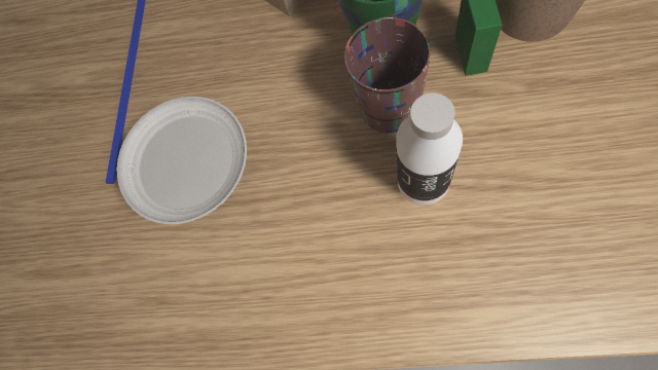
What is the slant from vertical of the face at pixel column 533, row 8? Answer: 2 deg
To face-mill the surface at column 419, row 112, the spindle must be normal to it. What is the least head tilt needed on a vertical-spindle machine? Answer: 0 deg
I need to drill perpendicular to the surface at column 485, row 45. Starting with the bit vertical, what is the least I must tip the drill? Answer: 90 deg
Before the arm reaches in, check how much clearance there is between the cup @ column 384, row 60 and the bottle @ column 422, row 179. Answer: 0.026 metres
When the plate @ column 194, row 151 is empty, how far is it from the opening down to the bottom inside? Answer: 0.012 metres
